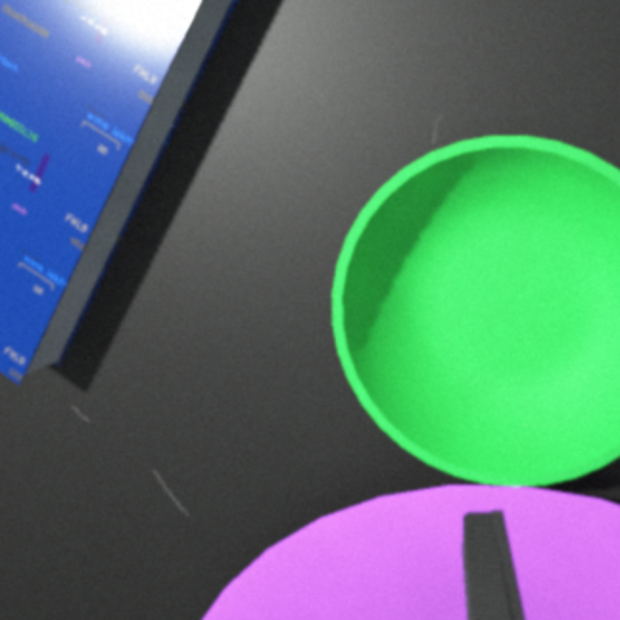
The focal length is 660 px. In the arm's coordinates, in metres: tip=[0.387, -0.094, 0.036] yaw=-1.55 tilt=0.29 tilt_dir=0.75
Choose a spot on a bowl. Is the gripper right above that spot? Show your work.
Bowl: at (513, 311)
Spot straight below the gripper: (554, 358)
Error right in the image ≈ -0.013 m
Error up in the image ≈ 0.014 m
Image right, in the arm's axes = (cos(yaw), sin(yaw)) = (cos(-1.55), sin(-1.55)) = (0.021, -1.000)
Image up, in the arm's axes = (-sin(yaw), cos(yaw)) = (1.000, 0.021)
Move = error right · image right + error up · image up = -0.013 · (0.021, -1.000) + 0.014 · (1.000, 0.021) = (0.014, 0.013) m
Goal = tip + move = (0.387, -0.094) + (0.014, 0.013) = (0.401, -0.081) m
Distance to move = √(0.014² + 0.013²) = 0.019 m
Lined up (within 0.02 m)? 0.019 < 0.02, so yes
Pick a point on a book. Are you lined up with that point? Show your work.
Book: at (8, 71)
Spot straight below the gripper: (554, 358)
Error right in the image ≈ -0.176 m
Error up in the image ≈ 0.094 m
Image right, in the arm's axes = (cos(yaw), sin(yaw)) = (cos(-1.55), sin(-1.55)) = (0.021, -1.000)
Image up, in the arm's axes = (-sin(yaw), cos(yaw)) = (1.000, 0.021)
Move = error right · image right + error up · image up = -0.176 · (0.021, -1.000) + 0.094 · (1.000, 0.021) = (0.090, 0.178) m
Goal = tip + move = (0.387, -0.094) + (0.090, 0.178) = (0.477, 0.084) m
Distance to move = √(0.090² + 0.178²) = 0.199 m
Lined up (within 0.02 m)? 0.199 ≥ 0.02, so no
